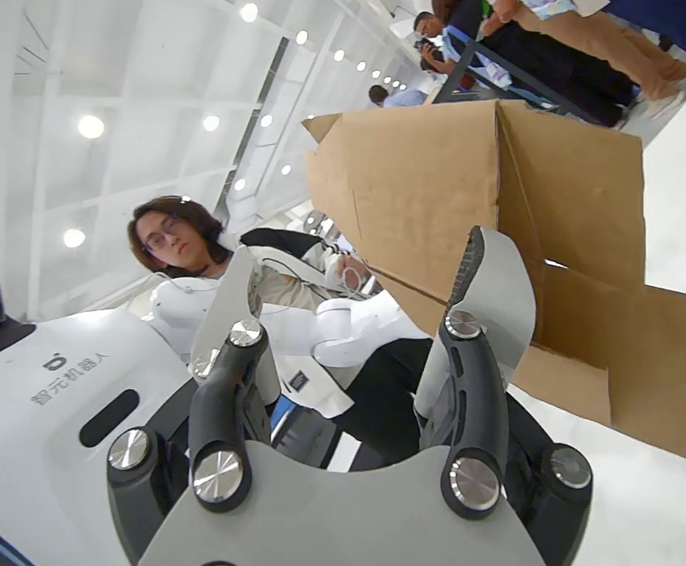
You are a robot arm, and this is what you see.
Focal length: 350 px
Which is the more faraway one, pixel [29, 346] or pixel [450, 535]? Pixel [29, 346]
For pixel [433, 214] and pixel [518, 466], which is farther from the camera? Pixel [433, 214]
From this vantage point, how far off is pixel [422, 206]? 6.2 inches
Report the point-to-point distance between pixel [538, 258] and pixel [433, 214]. 1.9 inches
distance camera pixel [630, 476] 11.2 inches
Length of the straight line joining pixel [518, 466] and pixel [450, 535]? 1.2 inches
